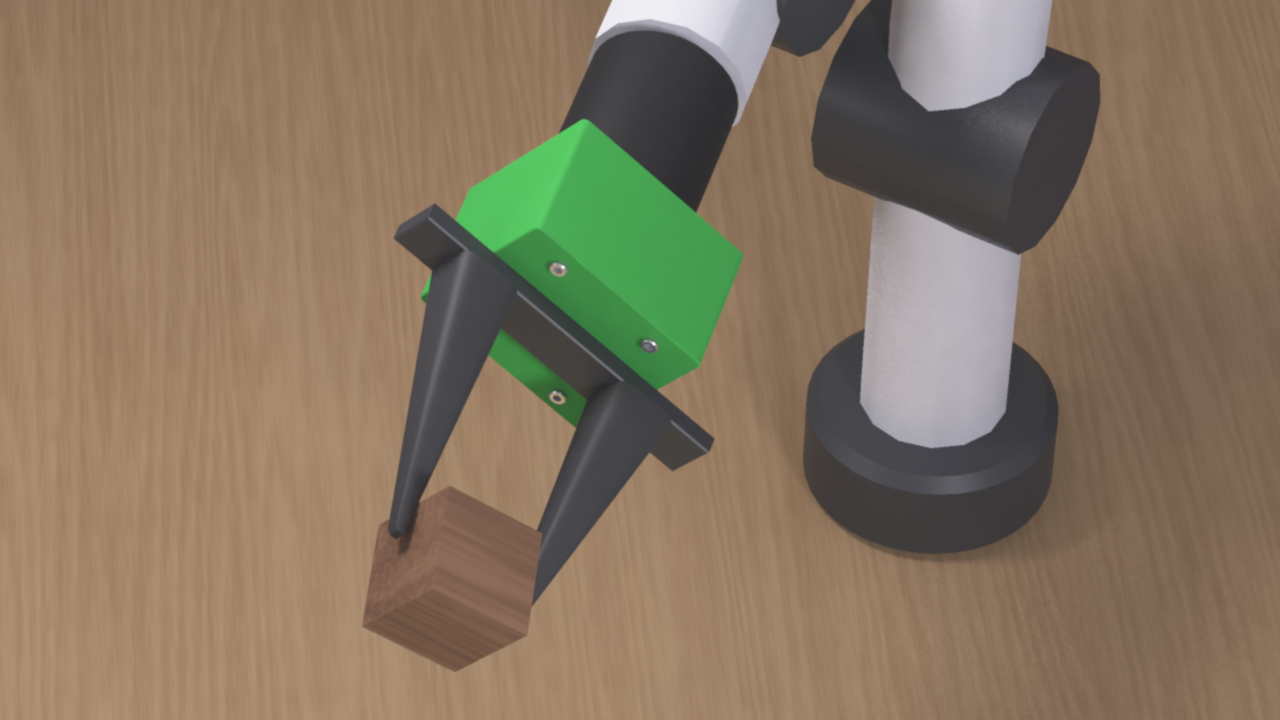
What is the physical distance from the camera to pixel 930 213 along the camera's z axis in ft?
4.915

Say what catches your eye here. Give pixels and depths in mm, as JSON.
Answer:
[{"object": "cube", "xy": [453, 580], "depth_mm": 1271}]

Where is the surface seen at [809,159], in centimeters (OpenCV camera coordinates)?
(5.9, -7.0, 172.4)

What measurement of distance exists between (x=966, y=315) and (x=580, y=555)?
151 mm

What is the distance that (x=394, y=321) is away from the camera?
5.450 feet

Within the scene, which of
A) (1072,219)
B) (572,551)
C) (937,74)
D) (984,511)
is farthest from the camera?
(1072,219)

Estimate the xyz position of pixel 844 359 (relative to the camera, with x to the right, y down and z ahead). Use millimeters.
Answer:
(66, 0, 1602)

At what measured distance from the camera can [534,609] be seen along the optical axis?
156.8 cm

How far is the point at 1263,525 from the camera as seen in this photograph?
1600 millimetres

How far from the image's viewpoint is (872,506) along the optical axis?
1.575 m

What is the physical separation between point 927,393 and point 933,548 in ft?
0.180

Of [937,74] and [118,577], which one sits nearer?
[937,74]

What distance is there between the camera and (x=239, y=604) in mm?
1567

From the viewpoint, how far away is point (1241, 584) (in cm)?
158.1

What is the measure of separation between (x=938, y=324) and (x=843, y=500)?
78 mm

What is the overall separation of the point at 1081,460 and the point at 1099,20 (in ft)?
0.733

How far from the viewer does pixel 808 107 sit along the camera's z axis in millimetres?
1743
